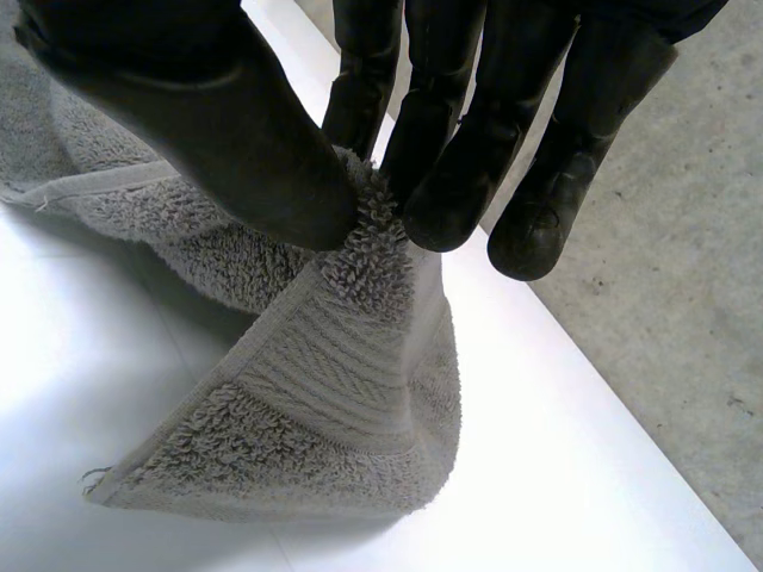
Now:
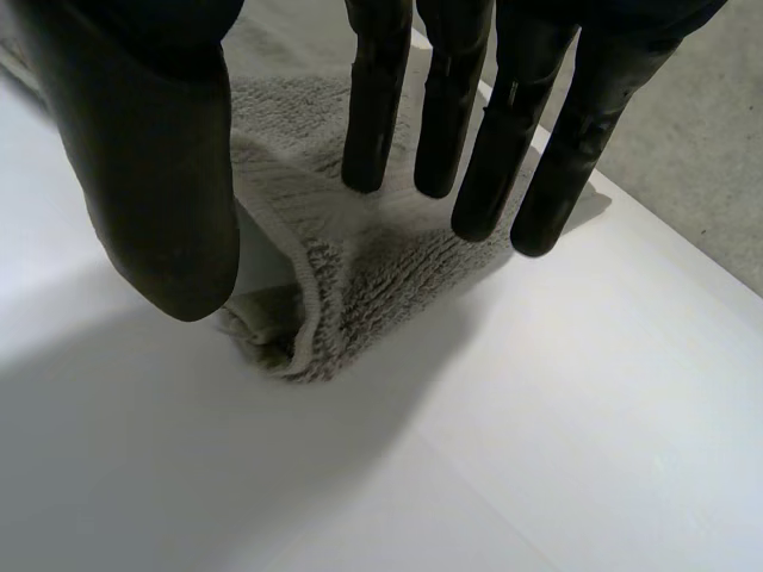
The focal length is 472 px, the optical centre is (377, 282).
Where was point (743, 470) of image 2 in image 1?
out of view
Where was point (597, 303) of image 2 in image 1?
[518, 496]
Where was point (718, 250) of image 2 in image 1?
[669, 446]
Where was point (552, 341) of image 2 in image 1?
[465, 527]
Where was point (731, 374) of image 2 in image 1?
out of view
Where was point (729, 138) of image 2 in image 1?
[690, 352]
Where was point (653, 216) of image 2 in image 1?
[617, 400]
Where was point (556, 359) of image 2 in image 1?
[463, 544]
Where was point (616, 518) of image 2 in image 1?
out of view
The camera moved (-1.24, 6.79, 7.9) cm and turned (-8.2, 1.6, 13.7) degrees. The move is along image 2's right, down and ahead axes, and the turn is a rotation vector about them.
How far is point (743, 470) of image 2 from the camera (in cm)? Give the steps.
In image 1: out of view, so can't triangulate
Estimated depth ≈ 25.3 cm
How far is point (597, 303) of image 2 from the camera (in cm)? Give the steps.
In image 1: (518, 496)
Lens distortion: small
Corrected for the turn = (518, 496) rotated by (8.2, -1.6, -13.7) degrees = (534, 383)
Shift in y = 383 - 303 = 80 px
Pixels from centre = 383 - 282 = 101 px
Depth = (focal length × move down - pixels from centre × move ahead) / shift = (472 × 6.79 - 101 × 7.9) / 80 = (3204.88 - 797.9) / 80 = 2406.98 / 80 = 30.1 cm
